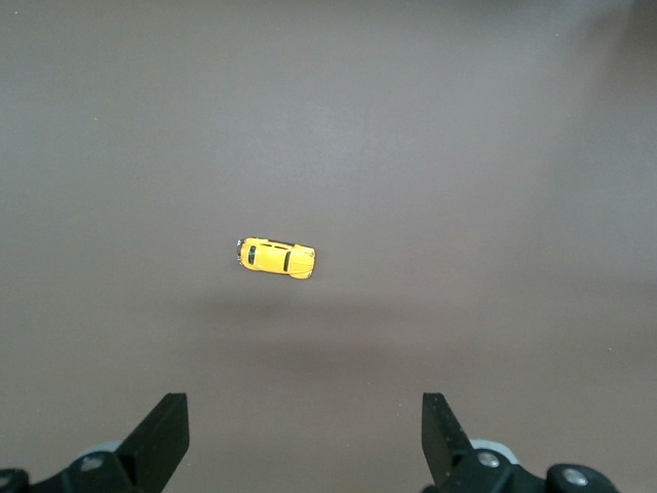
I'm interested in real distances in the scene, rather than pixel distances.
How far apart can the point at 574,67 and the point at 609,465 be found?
632mm

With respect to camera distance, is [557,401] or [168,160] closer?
[168,160]

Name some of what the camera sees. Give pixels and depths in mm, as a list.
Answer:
- car (278, 258): 554 mm

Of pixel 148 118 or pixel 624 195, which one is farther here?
pixel 624 195

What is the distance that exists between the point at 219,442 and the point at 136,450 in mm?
576

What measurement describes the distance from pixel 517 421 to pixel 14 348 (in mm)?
786

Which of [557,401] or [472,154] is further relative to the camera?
[557,401]

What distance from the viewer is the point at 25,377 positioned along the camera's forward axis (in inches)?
23.52

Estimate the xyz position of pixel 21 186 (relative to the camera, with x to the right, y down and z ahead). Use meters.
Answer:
(-0.442, -0.092, 0.562)

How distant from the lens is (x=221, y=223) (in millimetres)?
579

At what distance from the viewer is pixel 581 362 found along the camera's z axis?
62.6cm

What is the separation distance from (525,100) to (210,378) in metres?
0.623

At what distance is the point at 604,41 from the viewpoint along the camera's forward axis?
22.20 inches

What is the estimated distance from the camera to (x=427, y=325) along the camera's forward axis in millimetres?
610

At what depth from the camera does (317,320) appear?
23.75 inches

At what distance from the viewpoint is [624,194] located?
0.594 metres

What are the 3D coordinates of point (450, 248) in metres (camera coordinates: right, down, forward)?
(0.177, -0.004, 0.596)

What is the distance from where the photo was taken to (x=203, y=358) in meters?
0.604
